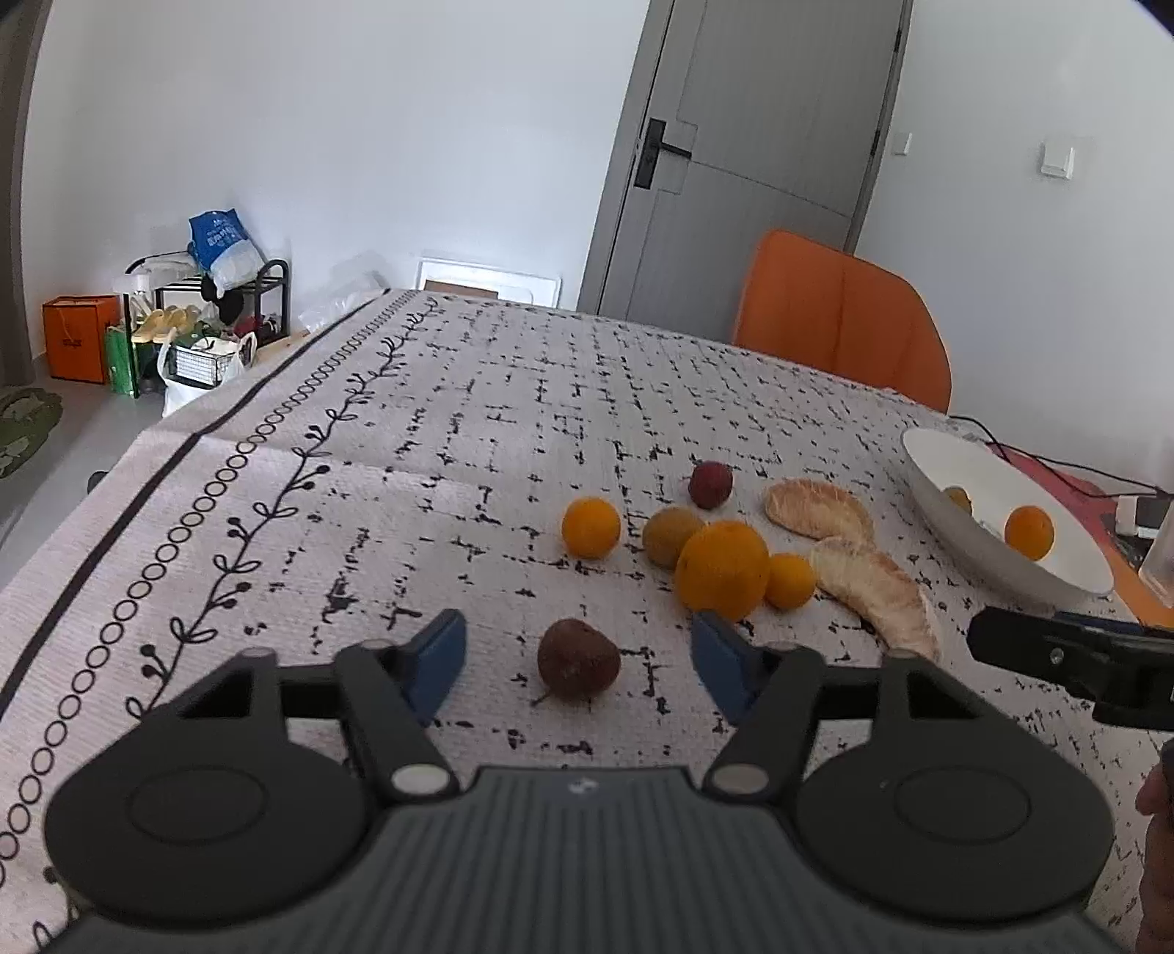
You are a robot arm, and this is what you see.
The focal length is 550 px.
Question: What's the distance to the dark fruit at pixel (577, 657) from the camera position (centimetres)? Just the number.
Answer: 15.7

Question: teleop here, will the dark fruit at pixel (577, 657) fit between the pads at 4 centimetres open?
Answer: yes

Question: What's the length of the vector from the dark fruit at pixel (577, 657) to the brown fruit at pixel (670, 528) (centimetres)? Just the number.
Answer: 8.3

Question: Who is nearer to the camera, the brown fruit at pixel (670, 528) or the small orange fruit at pixel (723, 568)?
Answer: small orange fruit

